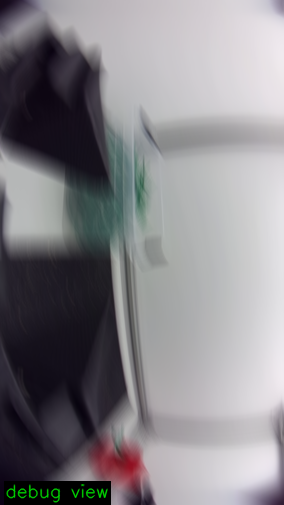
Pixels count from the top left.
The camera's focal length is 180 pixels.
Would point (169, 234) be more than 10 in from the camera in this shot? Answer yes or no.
yes

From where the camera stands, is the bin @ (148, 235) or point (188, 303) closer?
the bin @ (148, 235)

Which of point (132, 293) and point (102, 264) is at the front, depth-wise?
point (102, 264)

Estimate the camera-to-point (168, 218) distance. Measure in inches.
approximately 23.1 in

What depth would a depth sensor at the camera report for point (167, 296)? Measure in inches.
approximately 23.2 in

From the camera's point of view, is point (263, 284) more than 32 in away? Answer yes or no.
no

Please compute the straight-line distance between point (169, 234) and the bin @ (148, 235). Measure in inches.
approximately 6.2 in

